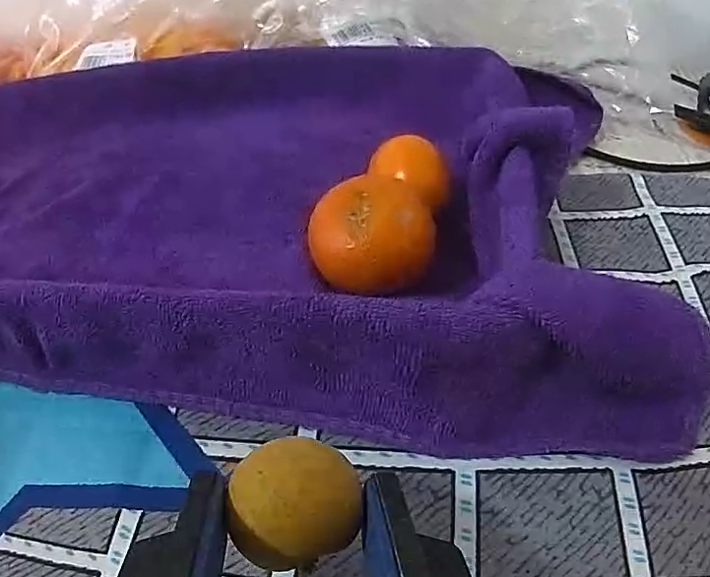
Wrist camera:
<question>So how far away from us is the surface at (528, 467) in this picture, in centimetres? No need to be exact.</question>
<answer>That's 15 cm.</answer>
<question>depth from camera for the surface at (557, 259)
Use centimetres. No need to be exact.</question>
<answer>The depth is 21 cm.</answer>
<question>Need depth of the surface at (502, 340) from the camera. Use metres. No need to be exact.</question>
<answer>It's 0.14 m away.</answer>
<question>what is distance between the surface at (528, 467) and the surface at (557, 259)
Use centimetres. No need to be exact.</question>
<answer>Around 9 cm, point to point.</answer>
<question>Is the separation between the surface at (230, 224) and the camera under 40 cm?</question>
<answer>yes</answer>
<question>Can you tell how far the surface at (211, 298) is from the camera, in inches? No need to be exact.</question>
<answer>Around 6 in.</answer>
